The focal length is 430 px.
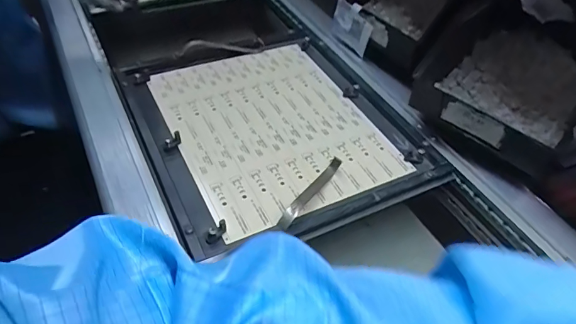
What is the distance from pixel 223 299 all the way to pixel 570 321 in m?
0.147

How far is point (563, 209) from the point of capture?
1.299 feet

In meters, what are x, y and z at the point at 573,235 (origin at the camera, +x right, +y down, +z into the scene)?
(0.257, 0.066, 0.385)

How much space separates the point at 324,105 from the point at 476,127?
16.7 centimetres

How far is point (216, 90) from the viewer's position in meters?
0.510

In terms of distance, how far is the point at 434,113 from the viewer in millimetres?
442

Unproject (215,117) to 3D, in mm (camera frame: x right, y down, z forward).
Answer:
(-82, -50, 485)

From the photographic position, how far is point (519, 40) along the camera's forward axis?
513 millimetres

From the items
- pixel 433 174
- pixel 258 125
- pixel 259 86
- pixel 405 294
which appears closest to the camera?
pixel 405 294

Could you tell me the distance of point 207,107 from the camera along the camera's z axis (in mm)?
495

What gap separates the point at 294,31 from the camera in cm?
60.2

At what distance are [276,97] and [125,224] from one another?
0.337 meters

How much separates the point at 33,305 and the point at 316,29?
1.719ft

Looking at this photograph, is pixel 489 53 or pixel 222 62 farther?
pixel 222 62

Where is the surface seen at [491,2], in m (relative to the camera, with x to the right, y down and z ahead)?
(0.219, -0.172, 0.463)

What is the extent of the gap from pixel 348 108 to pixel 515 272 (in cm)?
31.3

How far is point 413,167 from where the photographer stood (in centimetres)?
44.8

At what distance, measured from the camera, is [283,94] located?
1.688ft

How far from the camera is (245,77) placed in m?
0.535

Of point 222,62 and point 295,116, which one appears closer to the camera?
point 295,116

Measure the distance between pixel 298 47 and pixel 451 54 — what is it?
20.4 cm

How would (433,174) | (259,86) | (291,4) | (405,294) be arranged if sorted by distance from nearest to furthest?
(405,294), (433,174), (259,86), (291,4)

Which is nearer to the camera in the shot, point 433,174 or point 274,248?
point 274,248
